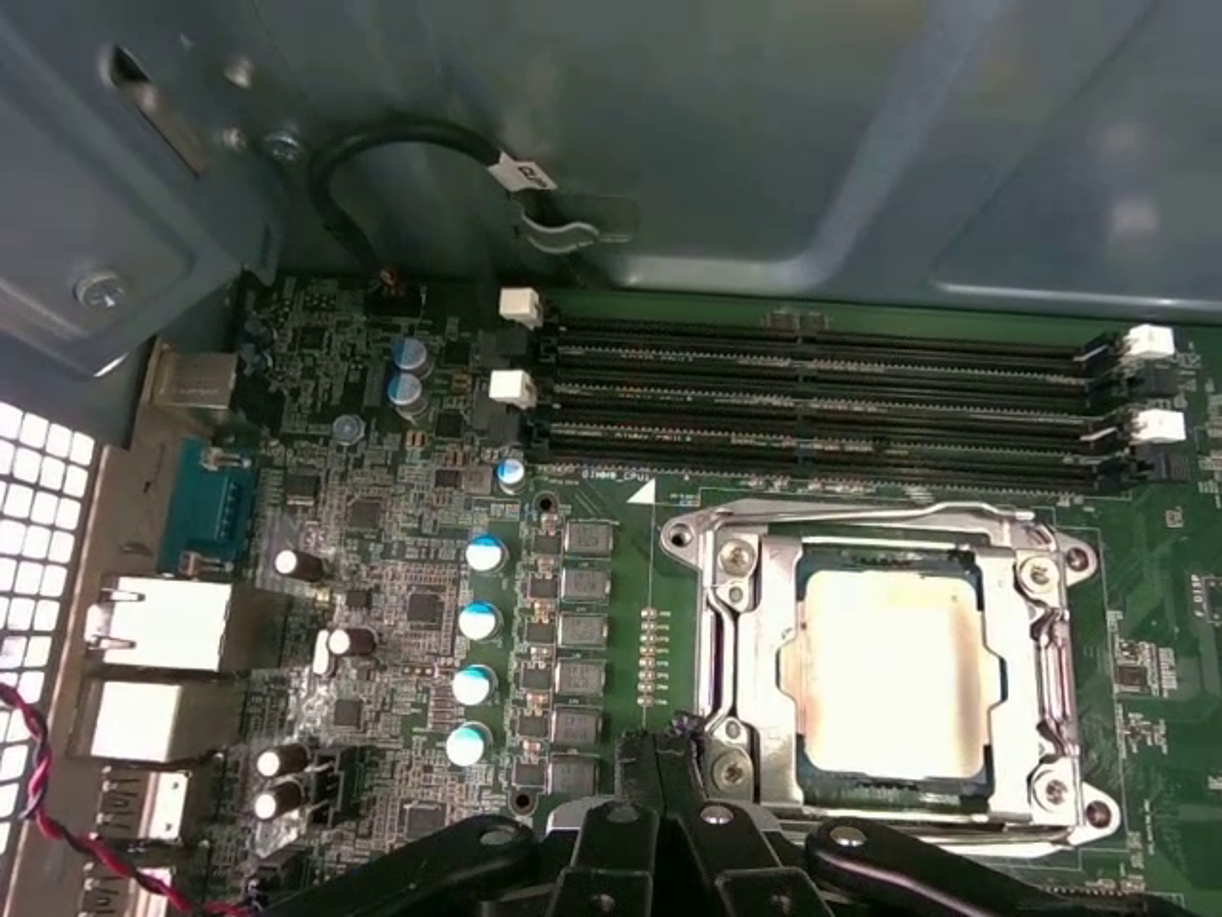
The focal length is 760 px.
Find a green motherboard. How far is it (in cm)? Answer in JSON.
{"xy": [388, 505], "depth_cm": 18.2}
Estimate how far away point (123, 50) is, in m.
0.11
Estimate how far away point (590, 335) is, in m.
0.19
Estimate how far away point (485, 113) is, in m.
0.14
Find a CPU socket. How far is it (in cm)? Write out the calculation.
Location: (884, 667)
Edge pixels: (700, 677), (1072, 680)
Apparent size = √((1072 − 700)² + (680 − 677)²) = 372 px
Physical size ≈ 8.3 cm
Depth = focal length × physical size / apparent size = 760 × 8.3 / 372 = 17.0 cm
